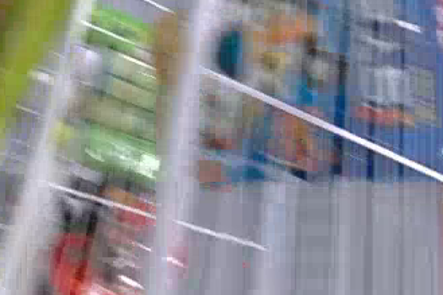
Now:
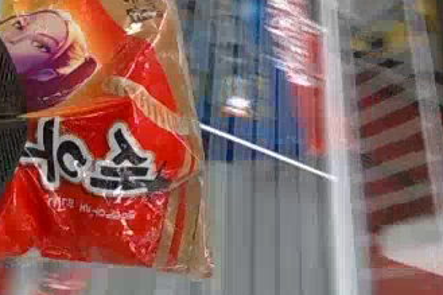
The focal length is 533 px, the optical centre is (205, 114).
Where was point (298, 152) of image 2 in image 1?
out of view
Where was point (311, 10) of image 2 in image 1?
out of view
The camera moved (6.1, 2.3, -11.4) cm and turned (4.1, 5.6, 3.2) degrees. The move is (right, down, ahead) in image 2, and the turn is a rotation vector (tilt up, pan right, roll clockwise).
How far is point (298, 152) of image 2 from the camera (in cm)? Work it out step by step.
In image 1: out of view, so can't triangulate
Depth: about 49.1 cm
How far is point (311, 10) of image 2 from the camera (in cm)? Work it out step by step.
In image 1: out of view, so can't triangulate
Depth: about 56.0 cm
